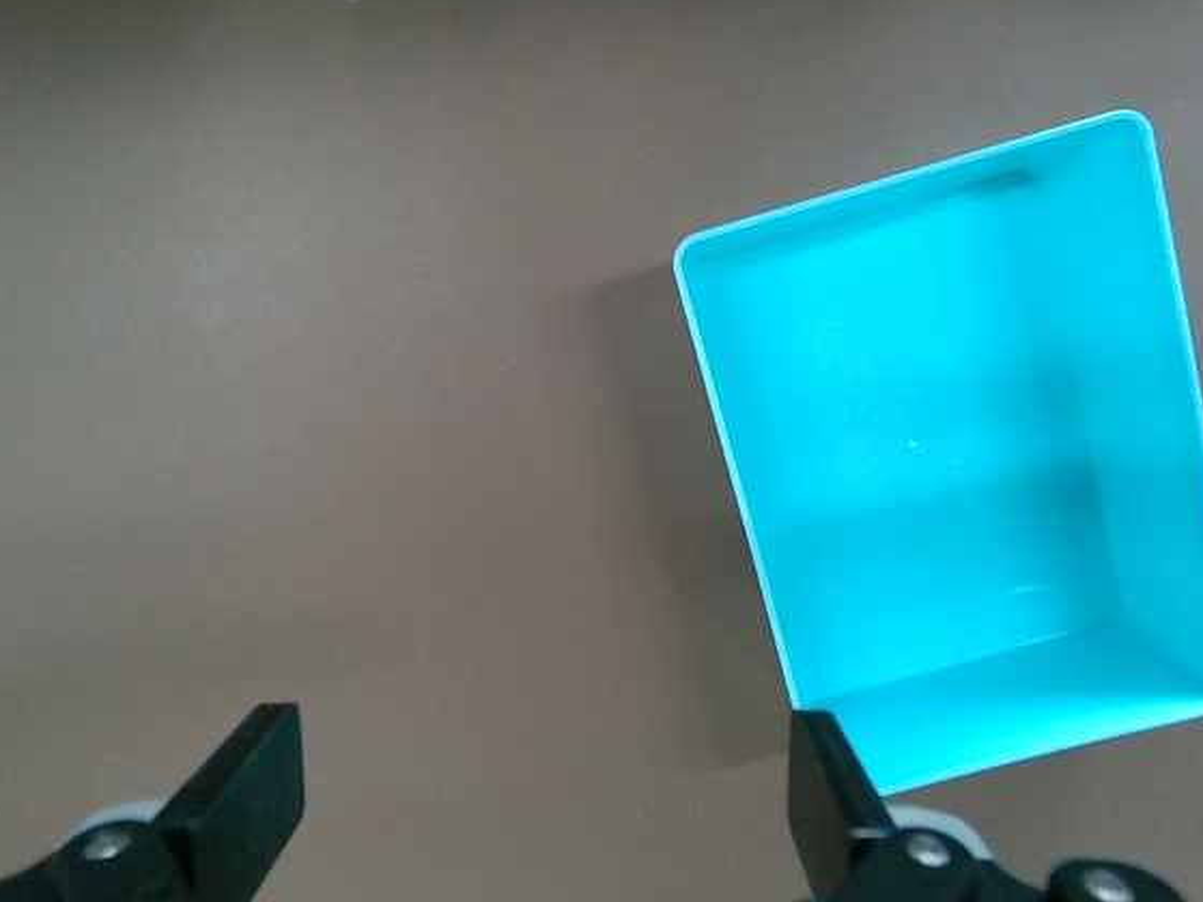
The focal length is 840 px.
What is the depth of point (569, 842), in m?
0.570
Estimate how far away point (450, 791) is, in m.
0.567
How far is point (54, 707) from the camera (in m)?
0.565
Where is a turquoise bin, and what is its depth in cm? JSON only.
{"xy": [950, 362], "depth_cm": 51.9}
